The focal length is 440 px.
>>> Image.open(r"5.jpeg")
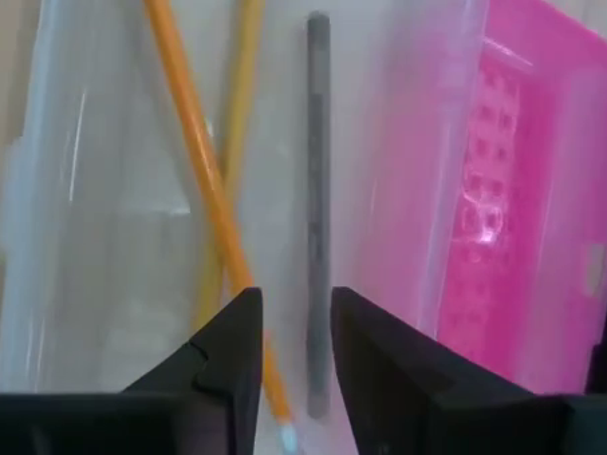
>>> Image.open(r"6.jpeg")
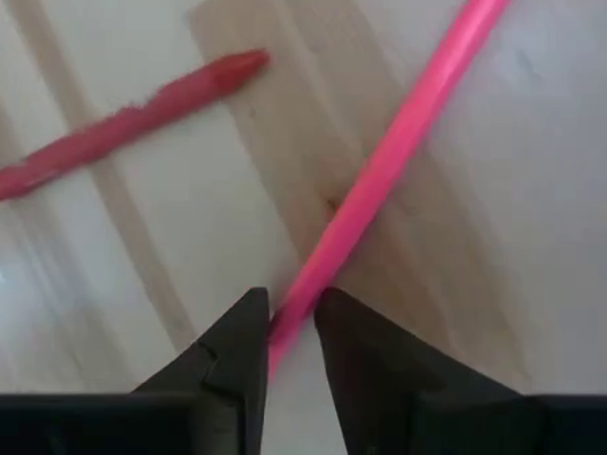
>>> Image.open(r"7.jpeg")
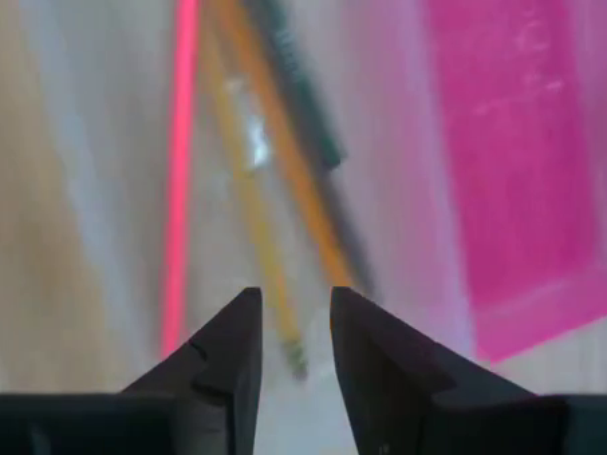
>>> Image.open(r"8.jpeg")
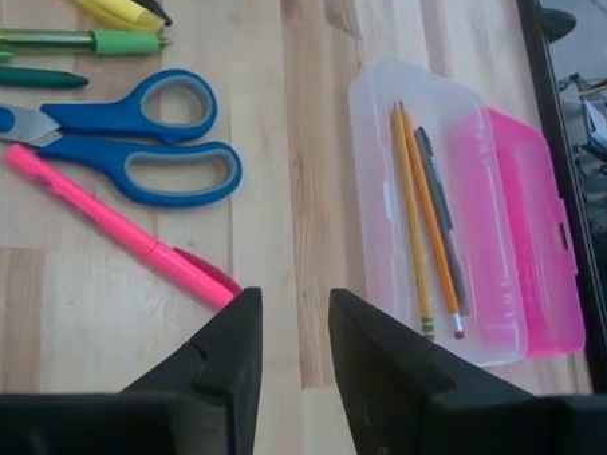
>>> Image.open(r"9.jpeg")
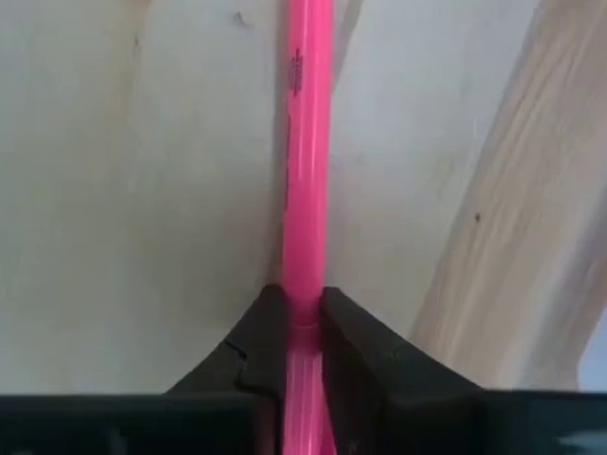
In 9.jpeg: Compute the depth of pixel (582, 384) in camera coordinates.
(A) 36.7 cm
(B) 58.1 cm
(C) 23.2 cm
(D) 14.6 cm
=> D
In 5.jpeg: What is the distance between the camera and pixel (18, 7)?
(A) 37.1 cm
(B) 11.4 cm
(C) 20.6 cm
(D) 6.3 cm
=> B
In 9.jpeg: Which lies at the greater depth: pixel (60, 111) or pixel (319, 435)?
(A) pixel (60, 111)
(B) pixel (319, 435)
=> B
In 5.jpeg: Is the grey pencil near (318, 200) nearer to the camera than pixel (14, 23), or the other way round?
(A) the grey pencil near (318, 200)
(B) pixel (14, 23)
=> B
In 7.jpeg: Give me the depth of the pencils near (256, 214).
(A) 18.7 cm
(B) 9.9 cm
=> A
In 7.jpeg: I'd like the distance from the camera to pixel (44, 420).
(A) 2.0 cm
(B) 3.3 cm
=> B
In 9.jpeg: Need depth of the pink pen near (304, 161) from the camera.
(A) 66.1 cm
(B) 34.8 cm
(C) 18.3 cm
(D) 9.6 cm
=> D
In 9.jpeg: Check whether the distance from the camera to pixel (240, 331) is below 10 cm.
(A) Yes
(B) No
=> A
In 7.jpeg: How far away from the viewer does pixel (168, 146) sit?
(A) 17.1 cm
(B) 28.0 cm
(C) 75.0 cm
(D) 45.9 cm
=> A
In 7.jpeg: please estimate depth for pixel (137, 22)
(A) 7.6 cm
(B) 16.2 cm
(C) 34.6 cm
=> B
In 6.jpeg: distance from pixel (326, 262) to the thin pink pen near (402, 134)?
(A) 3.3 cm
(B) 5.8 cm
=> A
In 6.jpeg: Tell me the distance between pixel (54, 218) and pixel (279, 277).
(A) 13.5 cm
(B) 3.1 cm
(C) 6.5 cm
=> C
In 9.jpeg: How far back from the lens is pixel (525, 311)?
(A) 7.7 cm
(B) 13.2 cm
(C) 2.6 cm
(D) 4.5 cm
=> B
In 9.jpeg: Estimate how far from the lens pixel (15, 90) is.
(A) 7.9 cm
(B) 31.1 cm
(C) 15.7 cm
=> A
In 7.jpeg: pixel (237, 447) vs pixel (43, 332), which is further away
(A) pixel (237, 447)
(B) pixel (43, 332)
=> B
